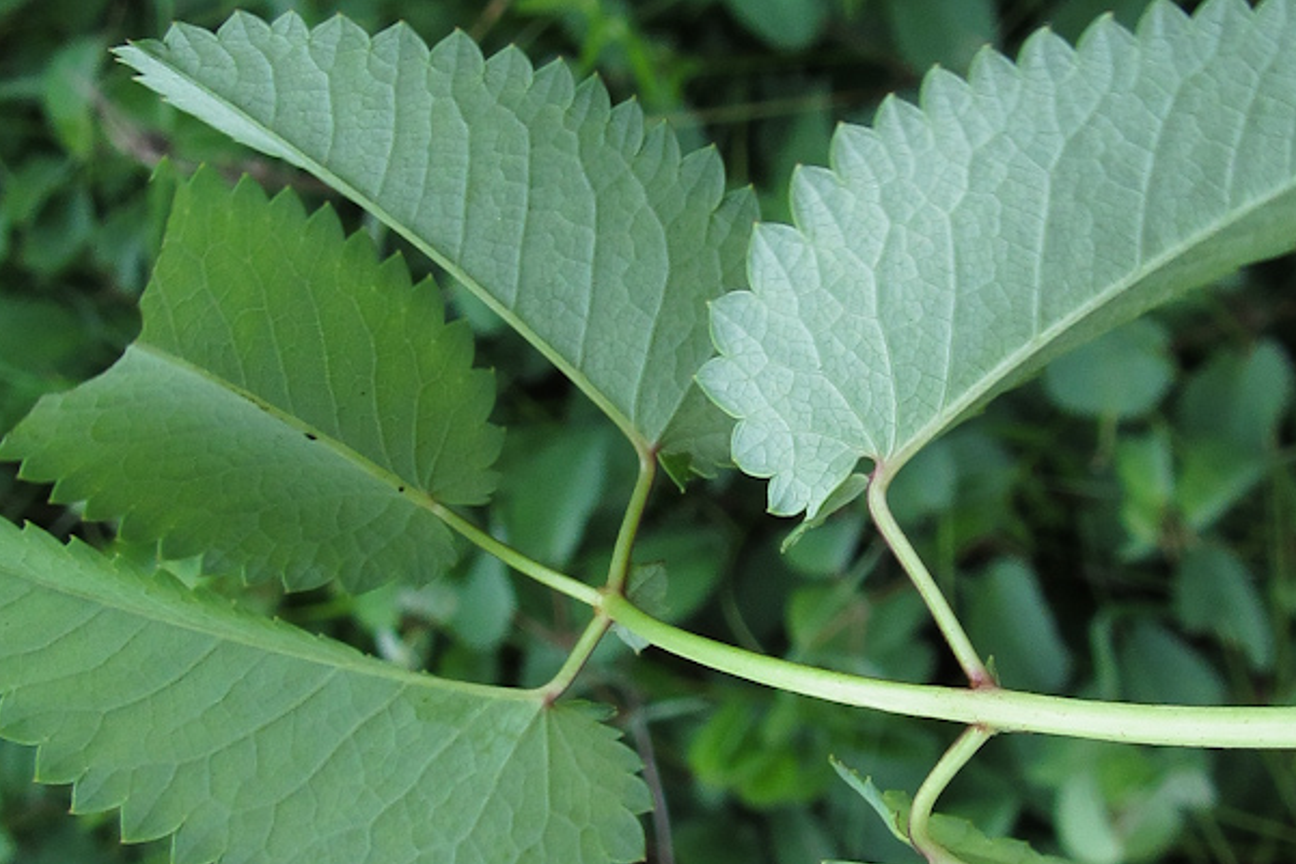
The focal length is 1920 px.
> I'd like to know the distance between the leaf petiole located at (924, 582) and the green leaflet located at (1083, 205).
18 millimetres.
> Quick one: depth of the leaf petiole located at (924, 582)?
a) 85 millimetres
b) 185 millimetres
a
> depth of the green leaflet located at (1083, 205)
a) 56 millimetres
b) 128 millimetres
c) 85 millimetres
c
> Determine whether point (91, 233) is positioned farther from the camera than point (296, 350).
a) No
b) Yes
b
